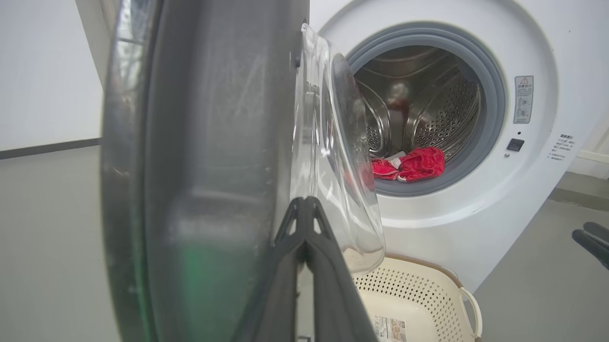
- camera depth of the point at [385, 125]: 33 inches
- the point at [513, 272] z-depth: 28 inches
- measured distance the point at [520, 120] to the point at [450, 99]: 13 inches
